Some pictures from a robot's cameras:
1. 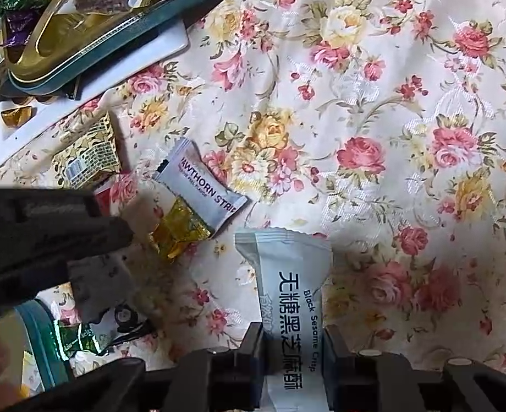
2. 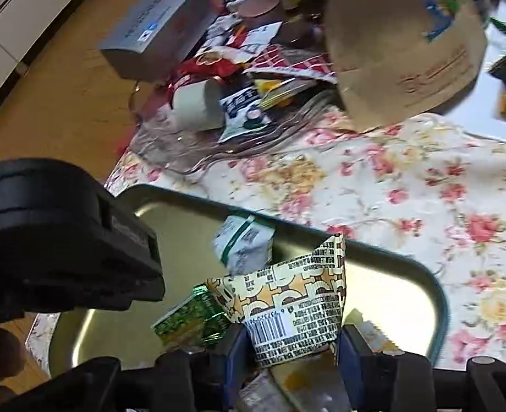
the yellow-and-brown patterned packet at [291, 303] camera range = 13.3 cm.
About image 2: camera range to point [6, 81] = 153.5 cm.
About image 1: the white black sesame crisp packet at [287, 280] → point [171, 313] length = 17.0 cm.
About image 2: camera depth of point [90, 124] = 109.3 cm.
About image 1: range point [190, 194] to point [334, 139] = 9.7 cm.
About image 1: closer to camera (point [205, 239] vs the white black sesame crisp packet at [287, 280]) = The white black sesame crisp packet at [287, 280].
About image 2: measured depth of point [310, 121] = 34.5 cm.
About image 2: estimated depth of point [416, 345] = 24.0 cm.
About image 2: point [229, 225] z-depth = 31.6 cm.
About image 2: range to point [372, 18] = 27.2 cm.
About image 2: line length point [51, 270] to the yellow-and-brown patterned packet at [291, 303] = 8.0 cm.
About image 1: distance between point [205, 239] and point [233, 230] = 2.0 cm.
